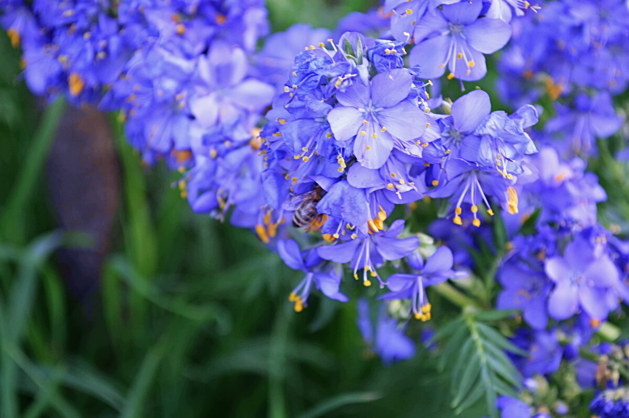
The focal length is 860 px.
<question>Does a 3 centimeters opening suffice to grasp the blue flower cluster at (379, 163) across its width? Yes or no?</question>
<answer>No</answer>
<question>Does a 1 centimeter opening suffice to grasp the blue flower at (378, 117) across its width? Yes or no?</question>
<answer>No</answer>
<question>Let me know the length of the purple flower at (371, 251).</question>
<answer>around 2.5 centimeters</answer>
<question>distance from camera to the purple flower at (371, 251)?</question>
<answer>Maybe 22.3 centimeters.</answer>
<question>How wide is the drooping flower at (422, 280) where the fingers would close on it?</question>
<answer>2.1 centimeters wide.</answer>
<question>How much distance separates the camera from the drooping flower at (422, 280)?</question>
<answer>The depth is 22.9 centimeters.</answer>
